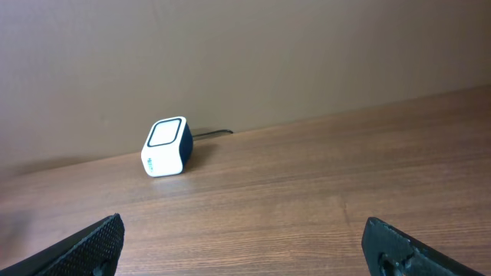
(1) Relative to the hand, does the white barcode scanner at (167, 148) fall on the left or right? Tell me briefly.
Solution: Going by the photo, left.
(2) How far must the jaws travel forward to reach the level of the white barcode scanner at (167, 148)? Tell me briefly.
Solution: Still 38.2 cm.
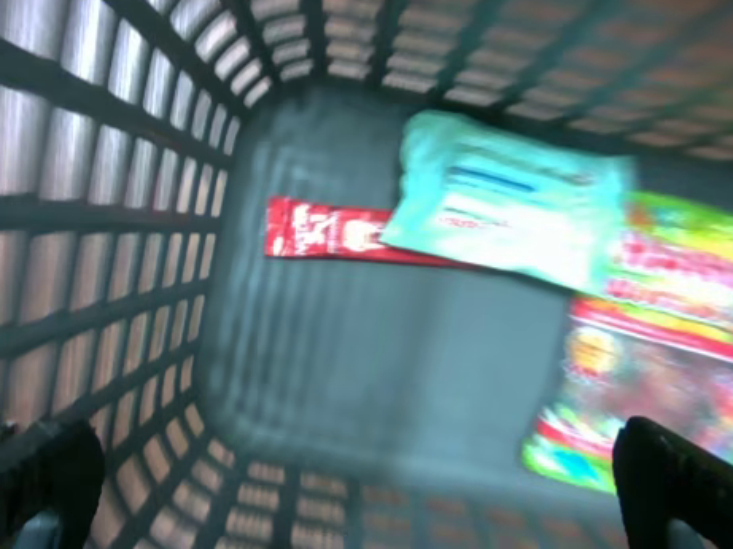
(3) Relative to the hand, does the red wrapper at (315, 229) fall on the left or right? Tell me briefly.
Solution: Going by the photo, left.
(4) How far must the jaws travel forward to reach the level of the red wrapper at (315, 229)? Tell me briefly.
Solution: Still 21.3 cm.
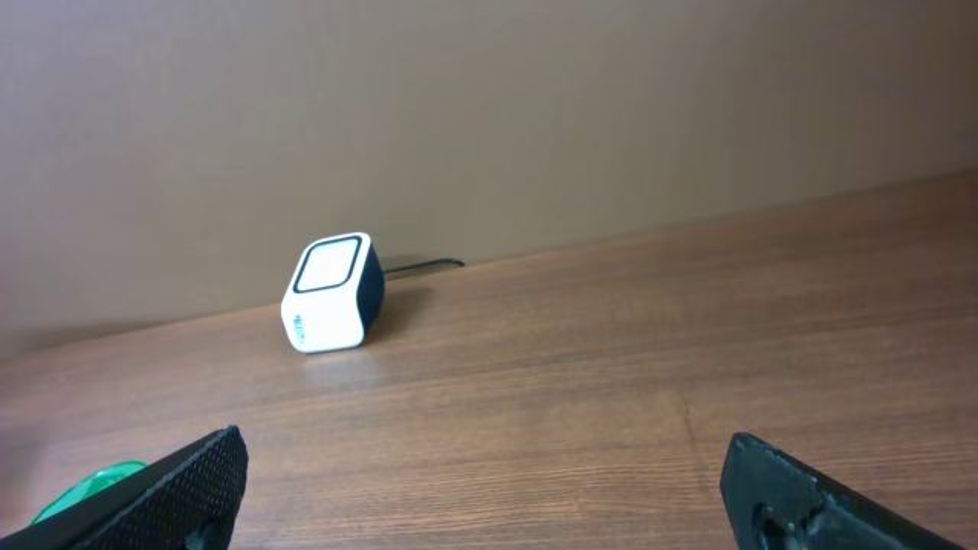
(5) Relative to the hand, does the white barcode scanner at (333, 295) fall on the left or right? Tell me briefly.
Solution: Going by the photo, left.
(6) How far must the jaws travel forward to reach the level of the white barcode scanner at (333, 295)? Tell me briefly.
Solution: Still 38.2 cm.
